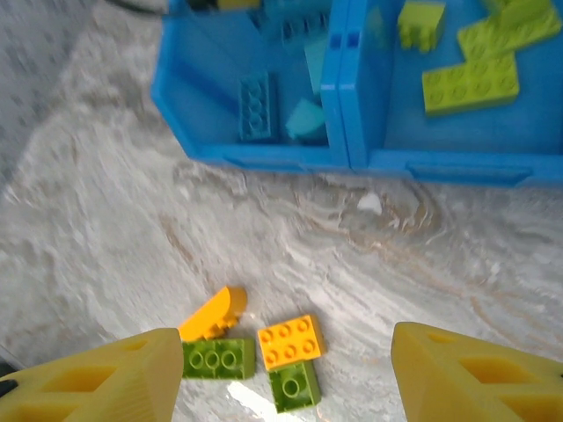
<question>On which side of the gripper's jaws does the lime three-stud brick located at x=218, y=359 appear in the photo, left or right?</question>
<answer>Left.</answer>
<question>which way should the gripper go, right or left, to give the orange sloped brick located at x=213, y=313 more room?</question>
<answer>Right.</answer>
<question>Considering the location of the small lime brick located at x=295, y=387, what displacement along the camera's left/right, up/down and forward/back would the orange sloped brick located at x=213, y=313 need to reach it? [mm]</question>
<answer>Right 68 millimeters, then down 51 millimeters, then back 23 millimeters.</answer>
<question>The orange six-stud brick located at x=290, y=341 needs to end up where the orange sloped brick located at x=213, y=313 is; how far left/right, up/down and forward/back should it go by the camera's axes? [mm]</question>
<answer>Left 65 millimeters, then up 17 millimeters, then forward 18 millimeters.</answer>
